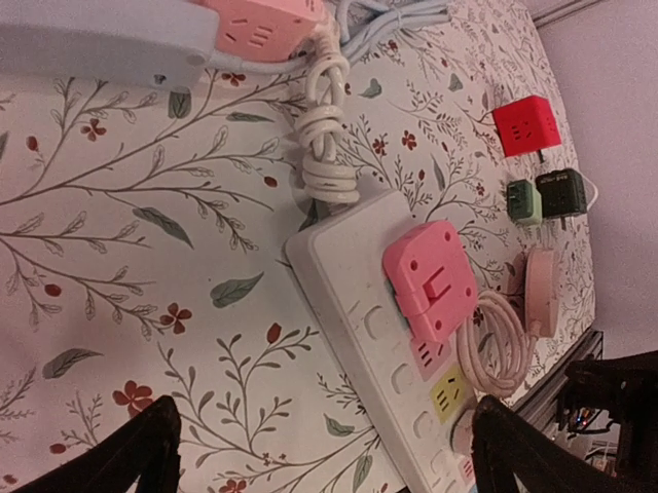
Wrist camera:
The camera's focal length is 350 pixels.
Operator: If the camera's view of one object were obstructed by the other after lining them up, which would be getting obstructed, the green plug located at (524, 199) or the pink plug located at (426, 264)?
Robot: The green plug.
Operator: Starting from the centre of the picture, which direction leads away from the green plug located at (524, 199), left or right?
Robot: Left.
